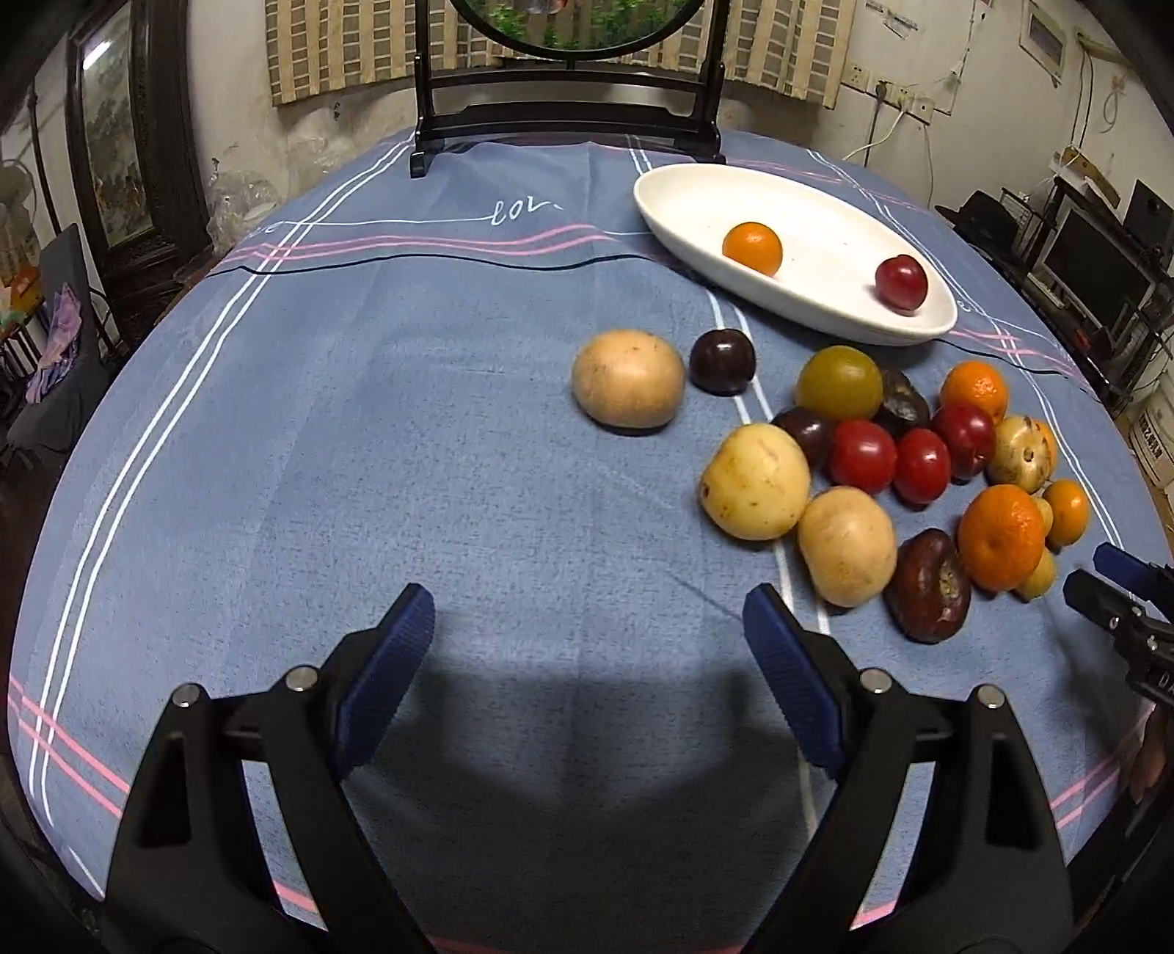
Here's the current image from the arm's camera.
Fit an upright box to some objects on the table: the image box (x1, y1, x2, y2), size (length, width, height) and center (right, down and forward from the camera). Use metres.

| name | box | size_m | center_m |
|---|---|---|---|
| dark brown dried fruit | [884, 528, 971, 644] | [0.041, 0.036, 0.020] | [0.124, 0.045, 0.128] |
| yellow potato | [798, 487, 897, 608] | [0.036, 0.029, 0.031] | [0.084, 0.027, 0.131] |
| yellow potato | [699, 423, 811, 542] | [0.033, 0.029, 0.033] | [0.054, 0.007, 0.142] |
| brown round potato | [572, 329, 685, 430] | [0.041, 0.031, 0.026] | [0.016, -0.035, 0.173] |

